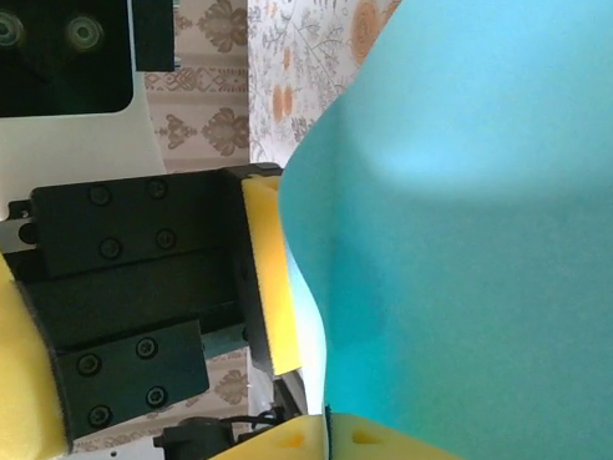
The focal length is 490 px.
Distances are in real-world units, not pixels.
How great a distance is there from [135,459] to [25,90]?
1.268 ft

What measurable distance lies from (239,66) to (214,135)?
0.332ft

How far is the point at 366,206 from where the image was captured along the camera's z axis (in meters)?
0.162

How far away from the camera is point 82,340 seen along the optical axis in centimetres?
13.0

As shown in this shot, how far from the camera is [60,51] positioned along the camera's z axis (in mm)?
131

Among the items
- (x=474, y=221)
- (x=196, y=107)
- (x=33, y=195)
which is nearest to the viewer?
(x=33, y=195)

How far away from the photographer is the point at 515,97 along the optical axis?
14.9 cm

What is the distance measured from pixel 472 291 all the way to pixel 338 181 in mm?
56

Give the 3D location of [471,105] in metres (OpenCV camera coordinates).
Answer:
(0.053, -0.040, 0.157)

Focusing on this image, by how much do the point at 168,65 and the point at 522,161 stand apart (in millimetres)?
109

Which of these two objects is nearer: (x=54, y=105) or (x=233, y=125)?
(x=54, y=105)

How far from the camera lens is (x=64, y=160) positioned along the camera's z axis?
0.464 ft

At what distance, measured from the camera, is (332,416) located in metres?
0.085

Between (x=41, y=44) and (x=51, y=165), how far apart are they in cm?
3.2

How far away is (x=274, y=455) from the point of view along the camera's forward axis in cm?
7.2

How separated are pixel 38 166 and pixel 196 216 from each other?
0.045 meters

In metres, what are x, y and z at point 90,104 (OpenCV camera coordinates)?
(-0.061, -0.035, 0.140)

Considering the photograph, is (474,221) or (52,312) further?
(474,221)

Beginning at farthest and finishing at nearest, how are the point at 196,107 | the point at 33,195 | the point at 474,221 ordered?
the point at 196,107 > the point at 474,221 > the point at 33,195

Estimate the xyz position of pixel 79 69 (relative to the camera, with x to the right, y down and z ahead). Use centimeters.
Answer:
(-6.2, -4.3, 13.5)

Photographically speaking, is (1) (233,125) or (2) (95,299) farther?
(1) (233,125)

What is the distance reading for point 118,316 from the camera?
0.445 ft

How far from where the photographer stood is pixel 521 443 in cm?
13.1
